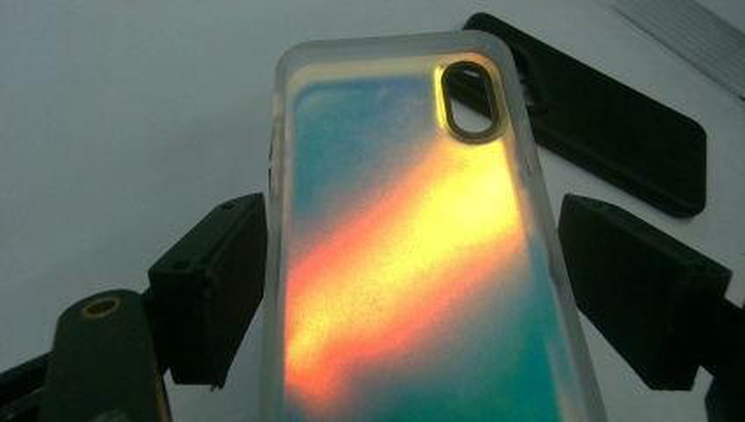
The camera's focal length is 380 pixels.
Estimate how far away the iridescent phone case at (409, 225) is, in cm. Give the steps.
True span: about 6.3 cm
Endpoints: (269, 225), (554, 225)
Span in the image = 554 - 269 = 285 px
Depth = focal length * true span / span in the image = 380 * 6.3 / 285 = 8.4 cm
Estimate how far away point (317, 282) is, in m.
0.079
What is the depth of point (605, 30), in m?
0.282
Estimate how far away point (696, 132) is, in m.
0.232
